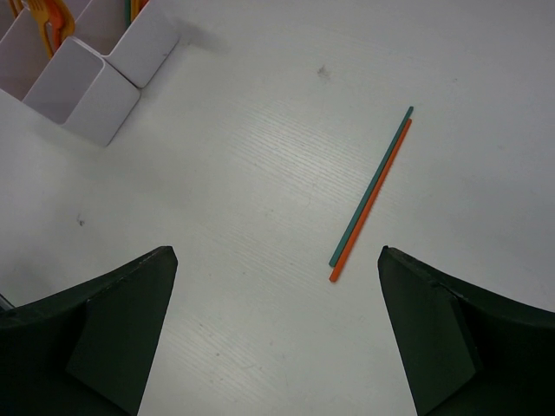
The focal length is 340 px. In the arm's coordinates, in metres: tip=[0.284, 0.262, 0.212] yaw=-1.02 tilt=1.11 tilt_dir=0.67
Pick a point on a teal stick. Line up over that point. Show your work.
Teal stick: pixel (336, 256)
Where the gripper would land: (328, 274)
Offset right in the image ≈ 0.009 m
Offset up in the image ≈ 0.018 m
Image right, in the arm's axes = (cos(yaw), sin(yaw)) = (cos(-1.02), sin(-1.02)) = (0.523, -0.852)
Image up, in the arm's axes = (-sin(yaw), cos(yaw)) = (0.852, 0.523)
Move = offset right * image right + offset up * image up = 0.009 * (0.523, -0.852) + 0.018 * (0.852, 0.523) = (0.020, 0.002) m
New position = tip + move = (0.284, 0.262) + (0.020, 0.002) = (0.304, 0.264) m
Distance to move = sqrt(0.020^2 + 0.002^2) = 0.02010 m
Lined up already (within 0.02 m)? 0.02010 >= 0.02, so no
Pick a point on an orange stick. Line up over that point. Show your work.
Orange stick: pixel (367, 210)
Where the gripper would land: (328, 274)
Offset right in the image ≈ 0.042 m
Offset up in the image ≈ 0.063 m
Image right, in the arm's axes = (cos(yaw), sin(yaw)) = (cos(-1.02), sin(-1.02)) = (0.523, -0.852)
Image up, in the arm's axes = (-sin(yaw), cos(yaw)) = (0.852, 0.523)
Move = offset right * image right + offset up * image up = 0.042 * (0.523, -0.852) + 0.063 * (0.852, 0.523) = (0.076, -0.003) m
New position = tip + move = (0.284, 0.262) + (0.076, -0.003) = (0.360, 0.259) m
Distance to move = sqrt(0.076^2 + (-0.003)^2) = 0.076 m
Lined up already (within 0.02 m)? 0.076 >= 0.02, so no
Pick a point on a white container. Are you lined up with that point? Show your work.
White container: pixel (80, 93)
Where the gripper would land: (328, 274)
Offset right in the image ≈ -0.297 m
Offset up in the image ≈ 0.228 m
Image right, in the arm's axes = (cos(yaw), sin(yaw)) = (cos(-1.02), sin(-1.02)) = (0.523, -0.852)
Image up, in the arm's axes = (-sin(yaw), cos(yaw)) = (0.852, 0.523)
Move = offset right * image right + offset up * image up = -0.297 * (0.523, -0.852) + 0.228 * (0.852, 0.523) = (0.039, 0.372) m
New position = tip + move = (0.284, 0.262) + (0.039, 0.372) = (0.323, 0.634) m
Distance to move = sqrt(0.039^2 + 0.372^2) = 0.374 m
Lined up (within 0.02 m)? 0.374 >= 0.02, so no
